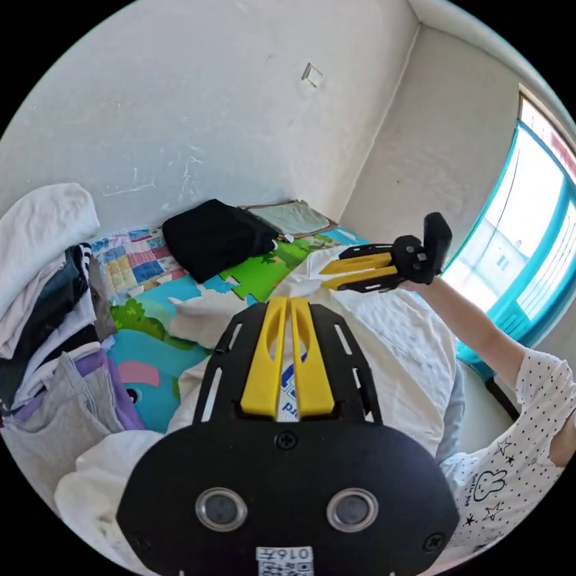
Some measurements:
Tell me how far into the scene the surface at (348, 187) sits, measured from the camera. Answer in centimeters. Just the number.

144.0

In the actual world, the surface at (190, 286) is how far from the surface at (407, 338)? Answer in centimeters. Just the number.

57.7

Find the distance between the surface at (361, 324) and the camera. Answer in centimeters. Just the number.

42.2

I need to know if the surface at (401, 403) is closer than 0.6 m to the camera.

yes

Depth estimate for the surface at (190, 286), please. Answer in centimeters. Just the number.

40.9

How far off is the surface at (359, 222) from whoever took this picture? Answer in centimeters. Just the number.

164.3

